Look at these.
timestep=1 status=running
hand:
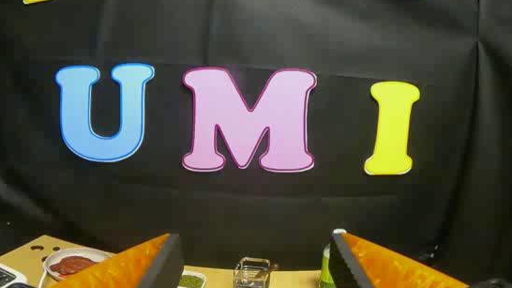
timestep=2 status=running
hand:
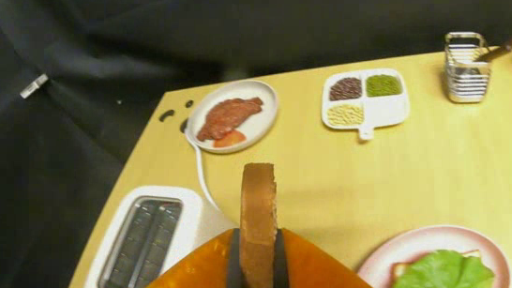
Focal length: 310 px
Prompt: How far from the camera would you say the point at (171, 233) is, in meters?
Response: The depth is 0.296 metres.

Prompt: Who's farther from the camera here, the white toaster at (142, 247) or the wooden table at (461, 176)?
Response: The wooden table is deeper.

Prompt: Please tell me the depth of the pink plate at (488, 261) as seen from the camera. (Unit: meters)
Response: About 0.270 metres.

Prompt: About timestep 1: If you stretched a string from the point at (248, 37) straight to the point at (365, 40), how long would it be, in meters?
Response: I'd say 0.349 metres.

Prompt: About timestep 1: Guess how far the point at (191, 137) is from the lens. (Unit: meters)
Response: The depth is 0.829 metres.

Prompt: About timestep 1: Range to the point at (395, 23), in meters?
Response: Close to 0.815 metres.

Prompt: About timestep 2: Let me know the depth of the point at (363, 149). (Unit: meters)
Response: The depth is 0.495 metres.

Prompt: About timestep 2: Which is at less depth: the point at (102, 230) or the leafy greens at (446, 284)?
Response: The leafy greens at (446, 284) sits closer.

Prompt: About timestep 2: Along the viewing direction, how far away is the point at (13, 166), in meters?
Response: Roughly 0.664 metres.

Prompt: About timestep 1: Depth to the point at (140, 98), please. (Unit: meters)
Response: Roughly 0.816 metres.

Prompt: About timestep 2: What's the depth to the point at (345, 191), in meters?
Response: The depth is 0.453 metres.

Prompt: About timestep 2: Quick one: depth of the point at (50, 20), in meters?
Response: I'd estimate 0.649 metres.

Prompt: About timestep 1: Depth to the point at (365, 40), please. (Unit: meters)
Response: 0.815 metres or so.

